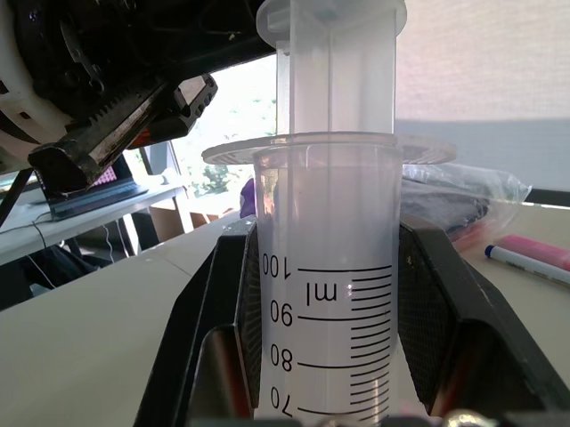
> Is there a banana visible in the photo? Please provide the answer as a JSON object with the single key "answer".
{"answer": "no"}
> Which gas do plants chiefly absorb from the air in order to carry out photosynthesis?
Carbon dioxide
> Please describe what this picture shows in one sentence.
A translucent plastic measuring container with black graduation marks appears upside down between the dark jaws of a gripper, above a pale tabletop with markers and a clear plastic bag in the background.
> What's the distance to pixel (368, 366) from the camera position?
78 millimeters.
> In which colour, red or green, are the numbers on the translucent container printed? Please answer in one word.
Black
> depth of the point at (325, 294)
75 millimeters.
